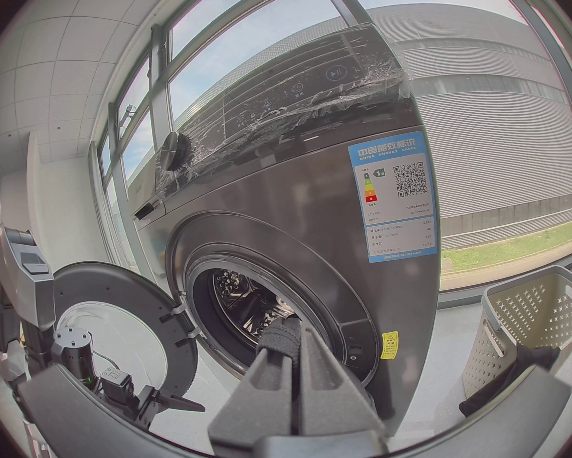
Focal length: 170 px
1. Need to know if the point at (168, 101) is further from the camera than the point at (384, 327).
yes
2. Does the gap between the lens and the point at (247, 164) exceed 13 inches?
no
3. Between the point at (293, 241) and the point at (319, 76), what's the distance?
6.5 inches
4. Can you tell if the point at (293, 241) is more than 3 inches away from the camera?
yes
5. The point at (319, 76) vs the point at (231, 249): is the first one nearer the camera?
yes
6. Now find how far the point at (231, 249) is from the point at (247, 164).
4.8 inches
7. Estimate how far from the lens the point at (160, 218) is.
11.5 inches
